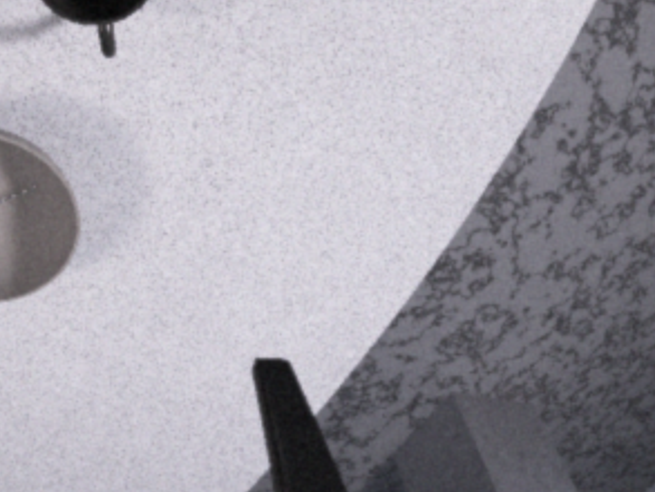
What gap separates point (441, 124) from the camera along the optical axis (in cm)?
59.5

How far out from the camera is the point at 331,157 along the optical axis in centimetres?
58.0

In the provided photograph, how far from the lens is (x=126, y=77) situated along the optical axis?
1.549ft

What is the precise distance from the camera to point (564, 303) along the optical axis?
7.490 feet

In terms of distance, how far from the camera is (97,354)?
64.5cm

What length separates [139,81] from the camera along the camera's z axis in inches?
18.83

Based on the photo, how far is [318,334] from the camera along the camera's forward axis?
72.1 centimetres

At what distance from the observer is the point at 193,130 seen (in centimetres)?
52.0

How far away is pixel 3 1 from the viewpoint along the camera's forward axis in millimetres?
402
